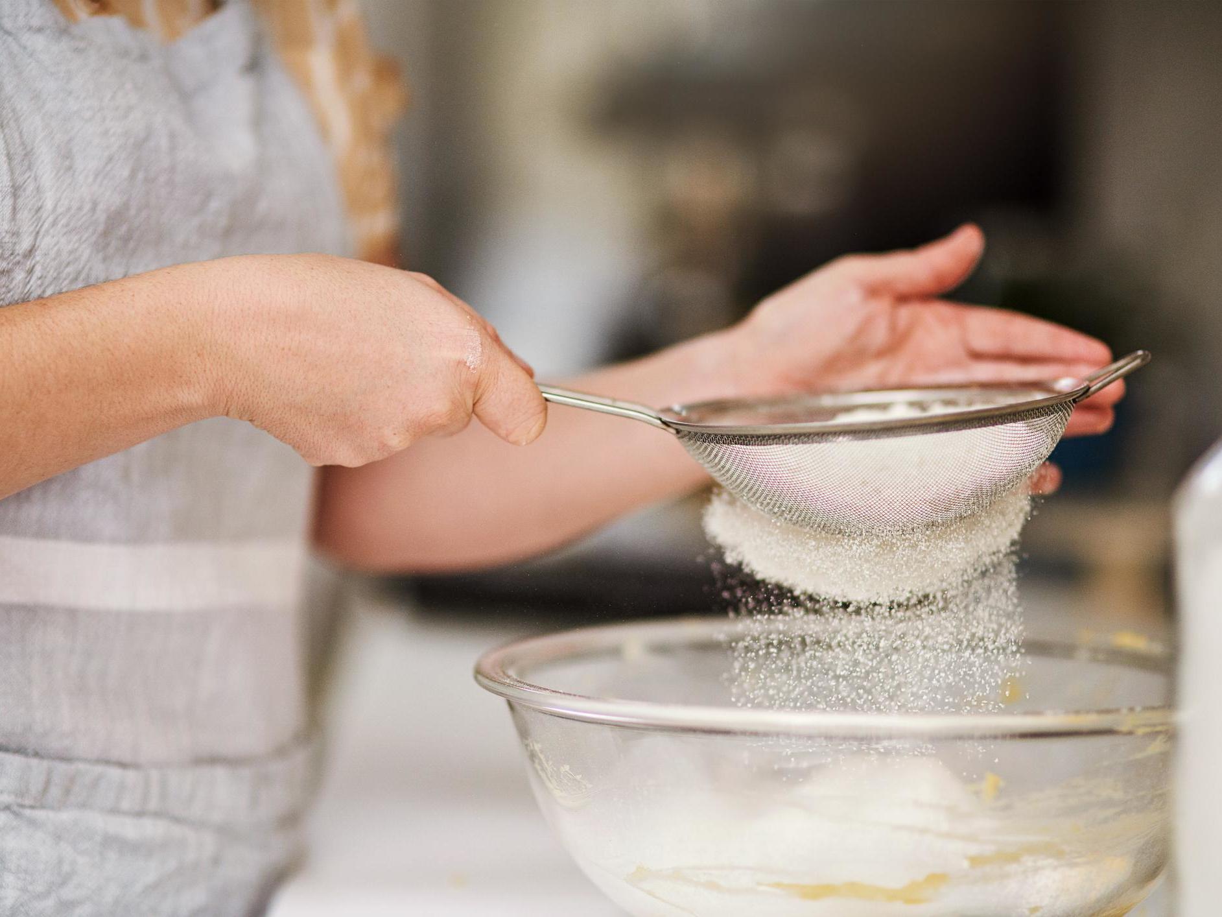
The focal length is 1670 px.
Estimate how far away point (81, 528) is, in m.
0.724
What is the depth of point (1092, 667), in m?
0.763
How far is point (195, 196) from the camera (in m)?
0.768
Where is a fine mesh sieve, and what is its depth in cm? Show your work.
Pixel: (871, 454)
Edges: (549, 400), (1145, 361)
Span in the image = √((1145 - 549)² + (400 - 361)²) = 597 px
Actual span ≈ 26.0 cm
Distance = focal length × actual span / span in the image = 1670 × 26.0 / 597 = 72.7 cm
